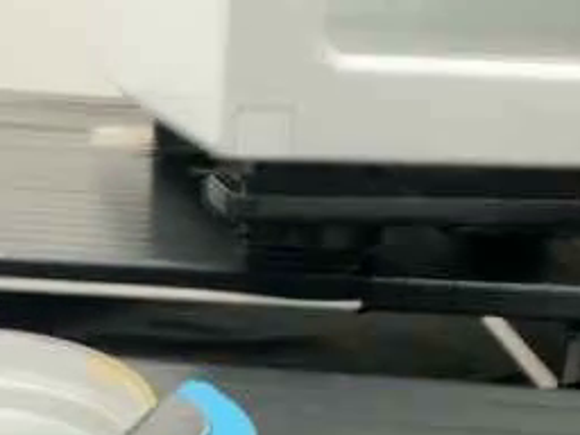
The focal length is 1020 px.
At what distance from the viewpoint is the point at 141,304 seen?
40.7cm

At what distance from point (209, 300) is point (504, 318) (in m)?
0.12

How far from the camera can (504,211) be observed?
0.40m

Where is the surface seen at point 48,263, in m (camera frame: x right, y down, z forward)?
(-0.095, 0.018, 0.395)

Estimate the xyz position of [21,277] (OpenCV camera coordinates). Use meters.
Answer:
(-0.106, 0.023, 0.394)

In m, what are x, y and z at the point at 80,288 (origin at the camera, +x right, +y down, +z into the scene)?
(-0.082, 0.028, 0.396)

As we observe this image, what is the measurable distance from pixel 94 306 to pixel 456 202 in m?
0.15

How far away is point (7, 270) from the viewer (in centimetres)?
39.4

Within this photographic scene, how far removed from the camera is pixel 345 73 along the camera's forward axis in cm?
37.7

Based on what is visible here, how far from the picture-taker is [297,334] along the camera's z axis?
41.2 cm

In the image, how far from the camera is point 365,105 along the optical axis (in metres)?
0.38

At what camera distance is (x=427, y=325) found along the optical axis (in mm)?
428

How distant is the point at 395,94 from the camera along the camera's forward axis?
0.38 m

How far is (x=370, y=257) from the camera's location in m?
0.42
